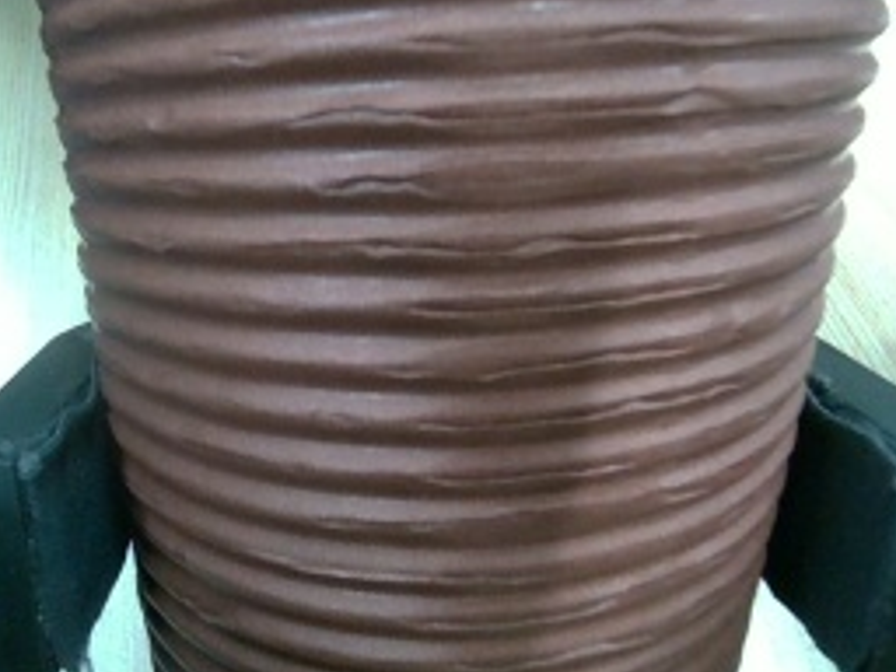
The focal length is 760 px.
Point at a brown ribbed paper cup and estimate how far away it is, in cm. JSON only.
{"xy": [460, 127], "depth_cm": 4.7}
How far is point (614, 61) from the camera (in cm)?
4.6
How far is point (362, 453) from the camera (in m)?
0.054
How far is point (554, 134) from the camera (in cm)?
4.7
